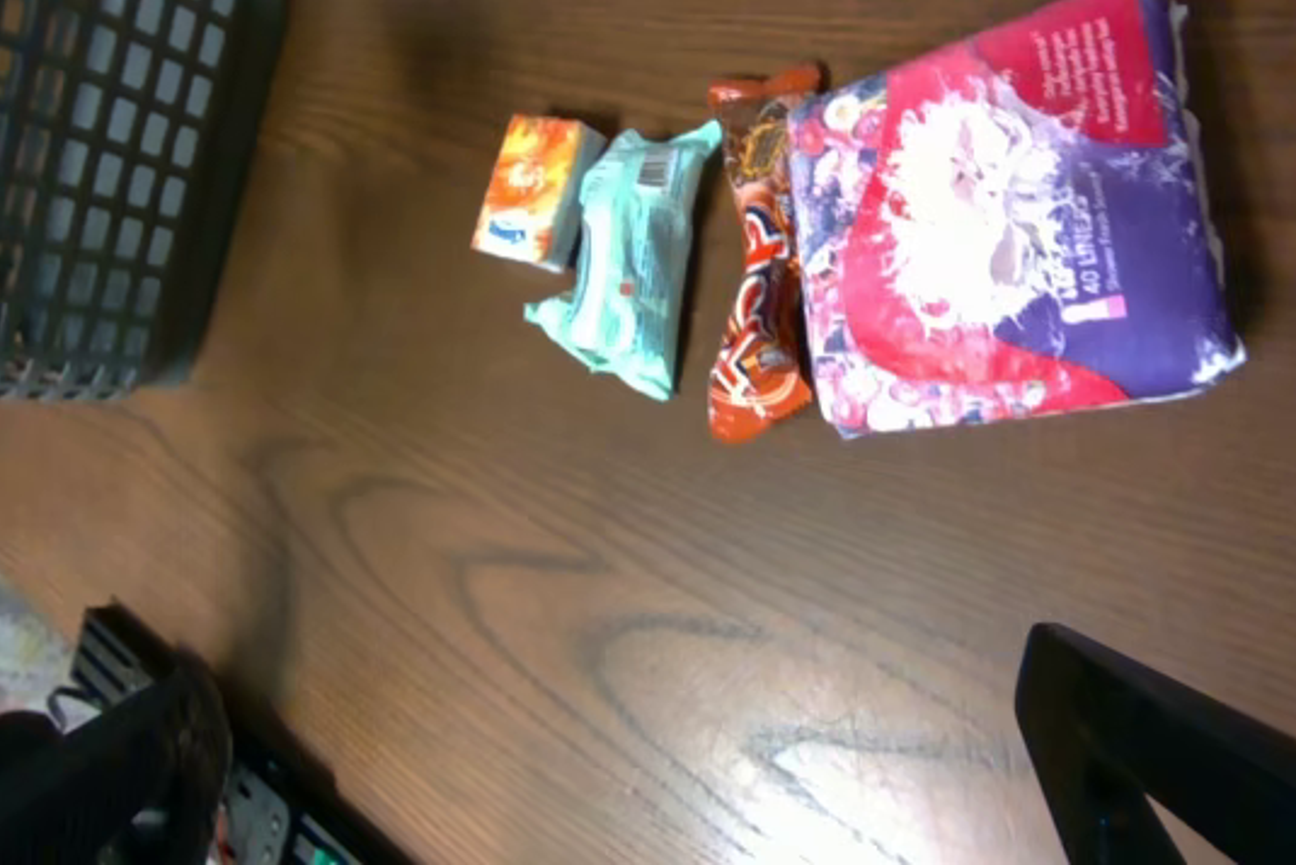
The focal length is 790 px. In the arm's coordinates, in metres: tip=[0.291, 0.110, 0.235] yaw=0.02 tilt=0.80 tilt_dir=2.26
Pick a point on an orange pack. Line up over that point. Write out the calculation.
Orange pack: at (759, 391)
Going straight down, the gripper lands at: (946, 612)
Gap right in the image ≈ -0.054 m
Gap up in the image ≈ 0.083 m
Image right, in the arm's axes = (cos(yaw), sin(yaw)) = (cos(0.02), sin(0.02)) = (1.000, 0.020)
Image up, in the arm's axes = (-sin(yaw), cos(yaw)) = (-0.020, 1.000)
Move = gap right * image right + gap up * image up = -0.054 * (1.000, 0.020) + 0.083 * (-0.020, 1.000) = (-0.056, 0.082) m
New position = tip + move = (0.291, 0.110) + (-0.056, 0.082) = (0.235, 0.192) m
Distance to move = sqrt((-0.056)^2 + 0.082^2) = 0.099 m
Lined up before the move (within 0.02 m)? 0.099 >= 0.02, so no
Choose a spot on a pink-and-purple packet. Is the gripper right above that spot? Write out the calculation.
Pink-and-purple packet: at (1011, 245)
Going straight down, the gripper lands at: (946, 612)
Gap right in the image ≈ 0.037 m
Gap up in the image ≈ 0.114 m
Image right, in the arm's axes = (cos(yaw), sin(yaw)) = (cos(0.02), sin(0.02)) = (1.000, 0.020)
Image up, in the arm's axes = (-sin(yaw), cos(yaw)) = (-0.020, 1.000)
Move = gap right * image right + gap up * image up = 0.037 * (1.000, 0.020) + 0.114 * (-0.020, 1.000) = (0.035, 0.115) m
New position = tip + move = (0.291, 0.110) + (0.035, 0.115) = (0.326, 0.225) m
Distance to move = sqrt(0.035^2 + 0.115^2) = 0.120 m
Lined up (within 0.02 m)? 0.120 >= 0.02, so no
